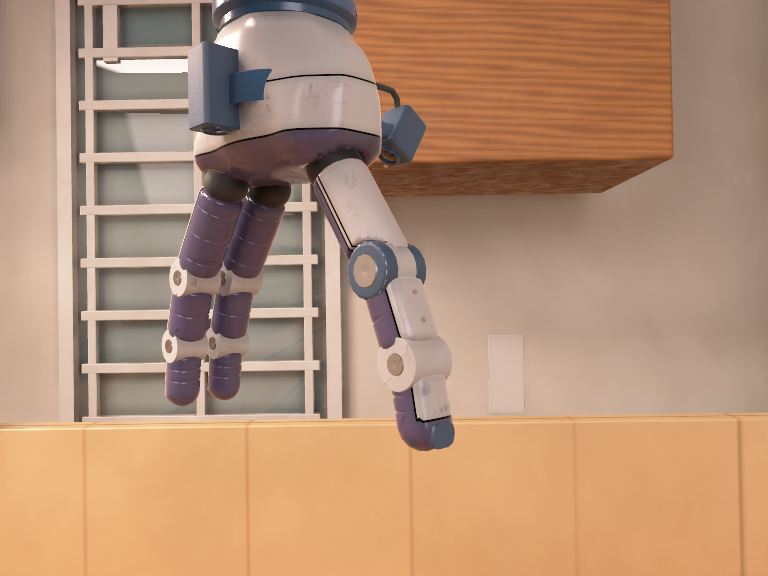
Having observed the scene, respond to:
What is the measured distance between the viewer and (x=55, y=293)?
186.2 cm

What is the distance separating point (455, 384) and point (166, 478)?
3.757 feet

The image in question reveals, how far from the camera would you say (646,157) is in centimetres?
131.3

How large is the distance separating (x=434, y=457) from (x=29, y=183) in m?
1.59

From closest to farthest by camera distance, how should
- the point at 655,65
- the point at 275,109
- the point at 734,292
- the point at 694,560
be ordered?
the point at 275,109, the point at 694,560, the point at 655,65, the point at 734,292

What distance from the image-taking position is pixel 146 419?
1814 millimetres

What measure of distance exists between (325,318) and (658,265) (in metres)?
0.95

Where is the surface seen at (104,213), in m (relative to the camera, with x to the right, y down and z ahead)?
(-0.775, -0.206, 1.821)

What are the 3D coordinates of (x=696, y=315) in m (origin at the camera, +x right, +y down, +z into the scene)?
(0.877, 0.077, 1.844)

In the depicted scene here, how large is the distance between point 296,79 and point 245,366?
1639 mm

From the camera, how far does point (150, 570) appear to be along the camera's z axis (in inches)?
31.58

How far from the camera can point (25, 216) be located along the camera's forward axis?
1.87 metres

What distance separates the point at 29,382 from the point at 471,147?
141.0cm

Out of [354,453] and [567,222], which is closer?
[354,453]

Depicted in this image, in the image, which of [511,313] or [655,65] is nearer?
[655,65]

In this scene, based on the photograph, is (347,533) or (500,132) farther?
(500,132)

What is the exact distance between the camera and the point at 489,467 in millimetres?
799

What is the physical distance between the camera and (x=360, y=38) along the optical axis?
1.32m

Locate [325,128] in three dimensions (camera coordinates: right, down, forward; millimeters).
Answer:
(-21, -57, 236)

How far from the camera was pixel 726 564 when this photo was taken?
0.80m

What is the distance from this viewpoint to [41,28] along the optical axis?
6.140ft

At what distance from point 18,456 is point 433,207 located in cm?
127.8

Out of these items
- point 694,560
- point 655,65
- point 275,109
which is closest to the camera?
point 275,109
